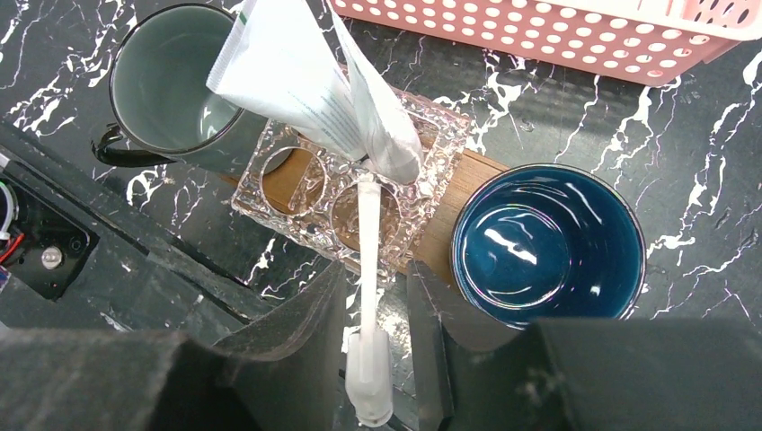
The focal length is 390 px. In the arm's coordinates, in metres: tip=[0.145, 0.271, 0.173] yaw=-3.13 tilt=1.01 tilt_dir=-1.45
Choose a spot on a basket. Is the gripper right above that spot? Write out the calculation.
Basket: at (606, 38)
Spot straight below the gripper: (382, 266)
Error right in the image ~ 0.139 m
Error up in the image ~ 0.142 m
Image right, in the arm's axes = (cos(yaw), sin(yaw)) = (cos(-3.13), sin(-3.13)) = (-1.000, -0.012)
Image up, in the arm's axes = (-sin(yaw), cos(yaw)) = (0.012, -1.000)
Move = error right * image right + error up * image up = 0.139 * (-1.000, -0.012) + 0.142 * (0.012, -1.000) = (-0.137, -0.144) m
Target = tip + move = (0.145, 0.271) + (-0.137, -0.144) = (0.008, 0.127) m
Length of the move = sqrt((-0.137)**2 + (-0.144)**2) = 0.199 m
Lined up (within 0.02 m)? 0.199 >= 0.02, so no
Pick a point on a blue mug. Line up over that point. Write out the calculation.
Blue mug: at (548, 249)
Spot straight below the gripper: (382, 266)
Error right in the image ~ 0.101 m
Error up in the image ~ 0.011 m
Image right, in the arm's axes = (cos(yaw), sin(yaw)) = (cos(-3.13), sin(-3.13)) = (-1.000, -0.012)
Image up, in the arm's axes = (-sin(yaw), cos(yaw)) = (0.012, -1.000)
Move = error right * image right + error up * image up = 0.101 * (-1.000, -0.012) + 0.011 * (0.012, -1.000) = (-0.101, -0.012) m
Target = tip + move = (0.145, 0.271) + (-0.101, -0.012) = (0.044, 0.259) m
Length of the move = sqrt((-0.101)**2 + (-0.012)**2) = 0.102 m
Already lined up (within 0.02 m)? 0.102 >= 0.02, so no
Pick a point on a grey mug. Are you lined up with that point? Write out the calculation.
Grey mug: at (191, 129)
Spot straight below the gripper: (382, 266)
Error right in the image ~ -0.150 m
Error up in the image ~ 0.103 m
Image right, in the arm's axes = (cos(yaw), sin(yaw)) = (cos(-3.13), sin(-3.13)) = (-1.000, -0.012)
Image up, in the arm's axes = (-sin(yaw), cos(yaw)) = (0.012, -1.000)
Move = error right * image right + error up * image up = -0.150 * (-1.000, -0.012) + 0.103 * (0.012, -1.000) = (0.151, -0.101) m
Target = tip + move = (0.145, 0.271) + (0.151, -0.101) = (0.296, 0.170) m
Length of the move = sqrt(0.151**2 + (-0.101)**2) = 0.182 m
Lined up (within 0.02 m)? 0.182 >= 0.02, so no
